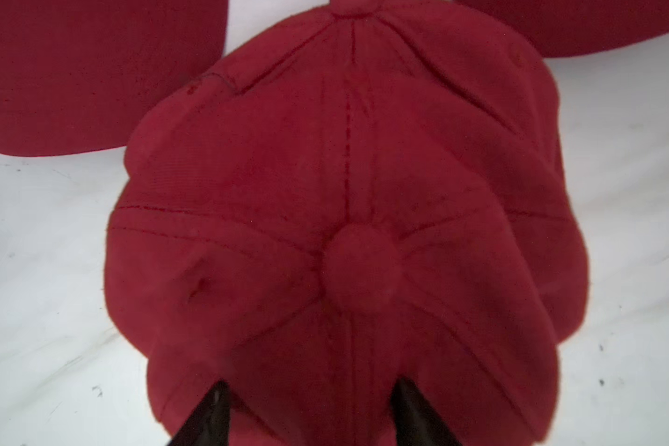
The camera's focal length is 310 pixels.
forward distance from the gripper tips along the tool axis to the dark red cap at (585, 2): 95 millimeters
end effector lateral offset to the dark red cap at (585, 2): Right 115 millimeters
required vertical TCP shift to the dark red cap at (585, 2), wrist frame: Up 106 millimeters
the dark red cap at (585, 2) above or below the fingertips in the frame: Above
